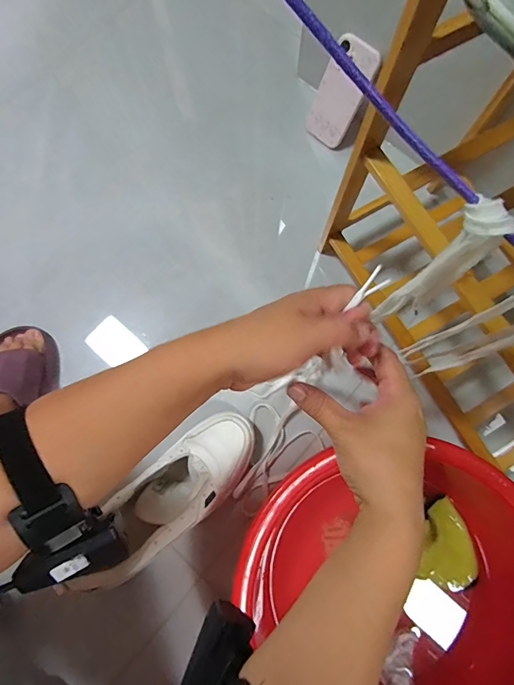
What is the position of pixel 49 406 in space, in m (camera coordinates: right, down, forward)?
(-0.129, 0.040, 0.252)

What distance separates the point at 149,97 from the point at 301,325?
0.68 meters

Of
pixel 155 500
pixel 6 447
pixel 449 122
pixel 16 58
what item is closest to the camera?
pixel 6 447

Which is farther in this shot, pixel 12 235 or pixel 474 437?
pixel 12 235

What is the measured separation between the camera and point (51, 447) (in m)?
0.25

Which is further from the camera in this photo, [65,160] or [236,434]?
[65,160]

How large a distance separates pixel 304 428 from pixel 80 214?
0.52 metres

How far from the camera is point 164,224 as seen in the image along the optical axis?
0.69 meters

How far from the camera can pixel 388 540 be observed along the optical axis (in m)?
0.24

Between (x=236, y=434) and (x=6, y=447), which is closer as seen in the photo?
(x=6, y=447)

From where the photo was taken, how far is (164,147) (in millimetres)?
704

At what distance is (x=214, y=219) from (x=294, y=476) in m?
0.45

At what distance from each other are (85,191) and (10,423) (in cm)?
58.0

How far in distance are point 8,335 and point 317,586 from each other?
1.910ft

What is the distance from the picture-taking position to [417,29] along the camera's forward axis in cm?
30.4

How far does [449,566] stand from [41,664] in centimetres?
59.7

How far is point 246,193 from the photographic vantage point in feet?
2.34

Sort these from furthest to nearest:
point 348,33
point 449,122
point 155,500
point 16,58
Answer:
point 16,58 > point 449,122 > point 348,33 > point 155,500

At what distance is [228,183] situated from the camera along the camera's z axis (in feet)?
2.33

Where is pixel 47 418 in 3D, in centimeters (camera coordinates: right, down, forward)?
(-12.9, 4.7, 24.9)

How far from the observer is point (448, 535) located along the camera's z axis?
0.55 m

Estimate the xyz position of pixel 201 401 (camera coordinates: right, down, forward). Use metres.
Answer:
(-0.039, 0.041, 0.281)

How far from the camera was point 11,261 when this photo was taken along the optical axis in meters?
0.71
